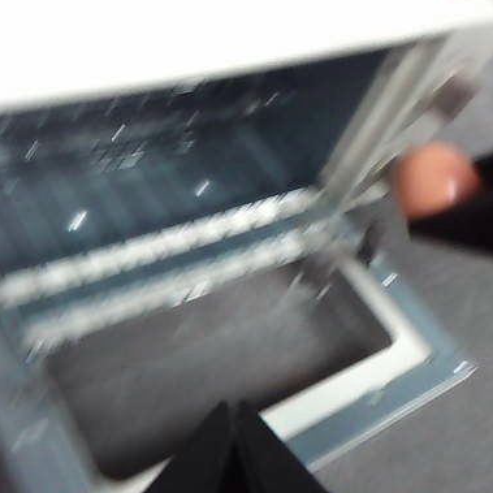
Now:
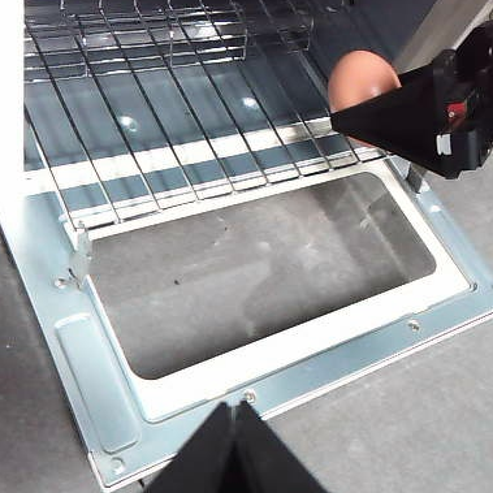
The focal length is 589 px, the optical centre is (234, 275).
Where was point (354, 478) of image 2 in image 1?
out of view
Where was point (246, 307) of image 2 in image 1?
[211, 396]
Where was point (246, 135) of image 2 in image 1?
[197, 225]
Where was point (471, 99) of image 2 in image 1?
moved
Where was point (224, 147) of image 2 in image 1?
[178, 240]
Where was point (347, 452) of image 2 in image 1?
out of view
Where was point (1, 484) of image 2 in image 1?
out of view
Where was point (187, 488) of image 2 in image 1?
on the gripper
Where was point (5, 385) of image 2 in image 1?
out of view
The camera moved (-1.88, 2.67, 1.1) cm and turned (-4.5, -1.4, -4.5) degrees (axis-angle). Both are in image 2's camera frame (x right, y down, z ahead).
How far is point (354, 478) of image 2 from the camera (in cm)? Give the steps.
Same point in image 1: out of view, so can't triangulate
Depth ≈ 35.2 cm
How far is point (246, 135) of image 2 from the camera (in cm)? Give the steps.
Same point in image 1: (197, 225)
Lens distortion: small
With the camera's turn undone = (197, 225) rotated by (4.5, 1.4, 4.5) degrees = (217, 176)
Parallax in y = 176 - 135 = 41 px
Pixels from centre = 176 - 275 = -99 px
Depth = (focal length × move down - pixels from centre × move ahead) / parallax = (589 × 2.67 - (-99) × 1.1) / 41 = (1572.63 - (-108.9)) / 41 = 1681.53 / 41 = 41.0 cm
